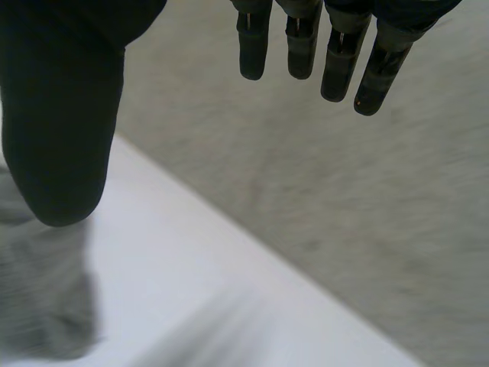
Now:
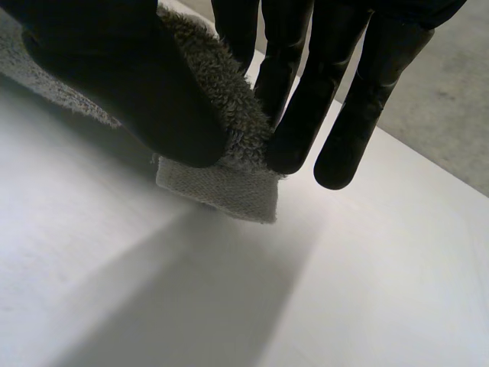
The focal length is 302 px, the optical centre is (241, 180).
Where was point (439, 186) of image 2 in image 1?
out of view
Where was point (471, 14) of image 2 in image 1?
[401, 234]
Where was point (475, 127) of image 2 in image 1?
[419, 324]
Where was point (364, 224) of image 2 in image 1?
out of view
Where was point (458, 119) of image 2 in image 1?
[403, 315]
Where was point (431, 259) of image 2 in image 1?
out of view
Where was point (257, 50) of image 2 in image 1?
[226, 231]
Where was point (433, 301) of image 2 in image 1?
out of view
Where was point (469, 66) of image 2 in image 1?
[406, 272]
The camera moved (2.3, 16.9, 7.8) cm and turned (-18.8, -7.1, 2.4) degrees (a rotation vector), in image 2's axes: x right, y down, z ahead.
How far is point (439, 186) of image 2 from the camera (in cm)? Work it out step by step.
Match in image 1: out of view, so can't triangulate
Depth by eye ~ 48.7 cm
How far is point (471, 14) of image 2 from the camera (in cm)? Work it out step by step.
Match in image 1: (401, 234)
Lens distortion: small
Corrected for the turn = (401, 234) rotated by (18.8, 7.1, -2.4) degrees = (453, 126)
Shift in y = 126 - 14 = 112 px
Pixels from centre = 126 - 180 = -54 px
Depth = (focal length * move down - pixels from centre * move ahead) / shift = (302 * 16.9 - (-54) * 7.8) / 112 = (5103.8 - (-421.2)) / 112 = 5525 / 112 = 49.3 cm
